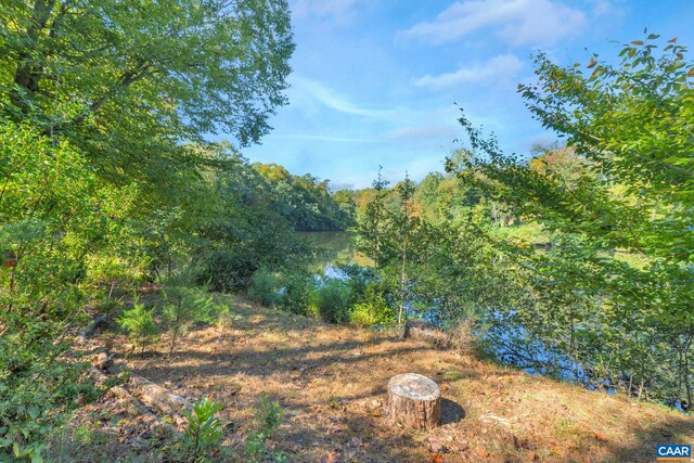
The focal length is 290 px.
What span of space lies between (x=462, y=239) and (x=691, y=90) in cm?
474

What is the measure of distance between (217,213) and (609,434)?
27.9ft

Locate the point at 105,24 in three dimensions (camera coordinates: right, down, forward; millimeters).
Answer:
(-4369, -3750, 5207)

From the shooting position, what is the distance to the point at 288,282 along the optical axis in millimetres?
9664

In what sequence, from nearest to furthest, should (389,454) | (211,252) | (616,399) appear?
(389,454) → (616,399) → (211,252)

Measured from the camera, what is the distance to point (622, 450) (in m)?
3.32

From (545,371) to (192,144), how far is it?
33.1ft

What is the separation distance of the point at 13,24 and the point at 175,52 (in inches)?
91.2

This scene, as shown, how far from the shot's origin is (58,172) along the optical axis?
255 centimetres

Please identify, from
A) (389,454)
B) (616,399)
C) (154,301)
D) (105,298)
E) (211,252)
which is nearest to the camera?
(389,454)

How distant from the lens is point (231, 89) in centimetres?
742

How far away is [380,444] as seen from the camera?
11.0 feet

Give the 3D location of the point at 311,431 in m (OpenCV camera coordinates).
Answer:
(-0.42, 2.37, 3.42)

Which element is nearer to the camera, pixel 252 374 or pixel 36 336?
pixel 36 336

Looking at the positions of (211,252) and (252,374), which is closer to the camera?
(252,374)

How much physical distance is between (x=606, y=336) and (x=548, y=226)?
7.85 ft

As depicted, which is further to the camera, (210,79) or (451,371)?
(210,79)

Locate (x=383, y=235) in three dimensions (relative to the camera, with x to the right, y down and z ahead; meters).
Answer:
(0.99, 0.12, 7.81)

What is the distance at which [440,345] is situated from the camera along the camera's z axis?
242 inches

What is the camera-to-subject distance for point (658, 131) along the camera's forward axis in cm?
327

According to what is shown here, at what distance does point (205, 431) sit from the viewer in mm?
2129

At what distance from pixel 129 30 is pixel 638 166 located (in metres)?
8.52

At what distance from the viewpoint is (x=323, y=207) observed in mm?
45250
